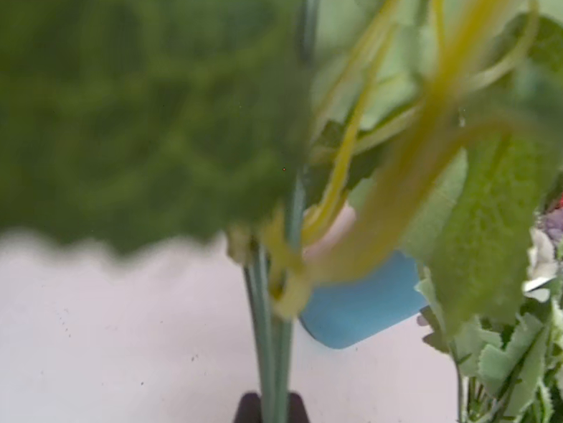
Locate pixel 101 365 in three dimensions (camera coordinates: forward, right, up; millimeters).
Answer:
(392, -143, -111)

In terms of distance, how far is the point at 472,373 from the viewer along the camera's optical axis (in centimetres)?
25.8

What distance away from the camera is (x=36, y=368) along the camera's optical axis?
358mm

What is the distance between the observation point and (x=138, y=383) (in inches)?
15.99

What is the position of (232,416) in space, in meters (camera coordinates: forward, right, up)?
(0.453, -0.045, -0.168)

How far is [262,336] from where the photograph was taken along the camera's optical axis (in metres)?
0.082

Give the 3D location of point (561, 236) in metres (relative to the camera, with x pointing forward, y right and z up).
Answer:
(0.250, 0.140, -0.010)

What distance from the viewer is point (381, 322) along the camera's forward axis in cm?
52.1

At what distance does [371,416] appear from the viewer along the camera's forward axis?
0.577m

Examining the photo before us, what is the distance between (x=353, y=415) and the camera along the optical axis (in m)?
0.561

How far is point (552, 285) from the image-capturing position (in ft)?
0.778

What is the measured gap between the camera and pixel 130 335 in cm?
41.7
